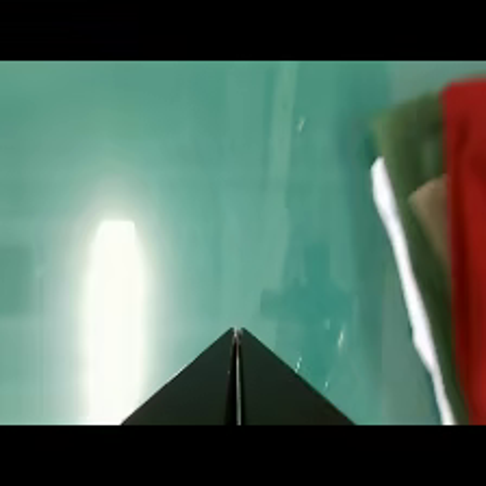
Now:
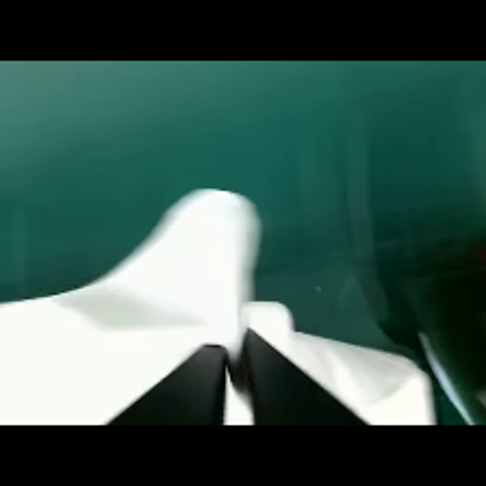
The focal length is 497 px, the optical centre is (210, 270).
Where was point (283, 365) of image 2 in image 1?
on the gripper
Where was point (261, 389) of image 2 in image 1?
on the gripper
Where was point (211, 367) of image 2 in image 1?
on the gripper
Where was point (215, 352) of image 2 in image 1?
on the gripper
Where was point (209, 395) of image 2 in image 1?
on the gripper
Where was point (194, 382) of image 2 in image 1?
on the gripper
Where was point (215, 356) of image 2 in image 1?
on the gripper
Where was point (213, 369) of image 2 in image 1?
on the gripper
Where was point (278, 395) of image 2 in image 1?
on the gripper
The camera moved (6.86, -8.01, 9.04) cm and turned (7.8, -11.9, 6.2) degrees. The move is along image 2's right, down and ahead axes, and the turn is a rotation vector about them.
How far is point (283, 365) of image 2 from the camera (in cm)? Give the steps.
In image 1: it moves with the camera, so can't triangulate
Depth ≈ 13.3 cm
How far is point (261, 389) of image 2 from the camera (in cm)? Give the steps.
In image 1: it moves with the camera, so can't triangulate
Depth ≈ 12.0 cm
